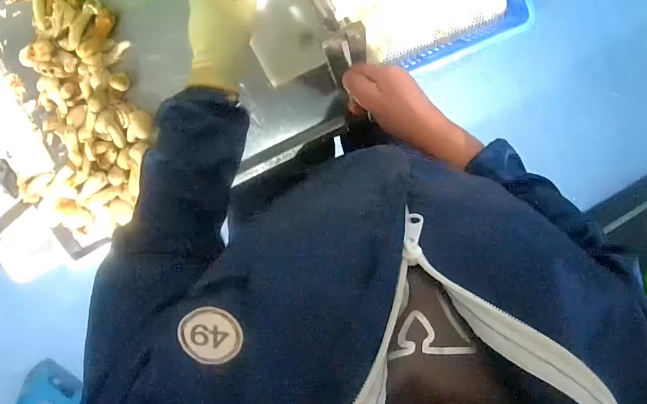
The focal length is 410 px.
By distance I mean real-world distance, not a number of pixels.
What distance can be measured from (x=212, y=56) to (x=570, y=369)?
1.325 feet

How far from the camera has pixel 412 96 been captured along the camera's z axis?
16.05 inches

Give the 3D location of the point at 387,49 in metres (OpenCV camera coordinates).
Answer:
(0.124, -0.293, 0.734)

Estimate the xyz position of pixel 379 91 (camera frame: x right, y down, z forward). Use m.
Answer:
(0.059, -0.115, 0.407)

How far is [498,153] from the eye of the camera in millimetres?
372

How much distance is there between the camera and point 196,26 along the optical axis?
0.407 meters

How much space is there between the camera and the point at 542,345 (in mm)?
135

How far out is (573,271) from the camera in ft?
0.699

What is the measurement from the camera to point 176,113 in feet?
1.205

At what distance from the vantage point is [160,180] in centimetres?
35.0

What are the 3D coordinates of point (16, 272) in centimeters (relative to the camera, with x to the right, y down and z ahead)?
(-89.4, 21.0, 91.6)

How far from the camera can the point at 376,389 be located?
0.472 feet

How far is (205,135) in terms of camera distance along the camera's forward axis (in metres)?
0.371
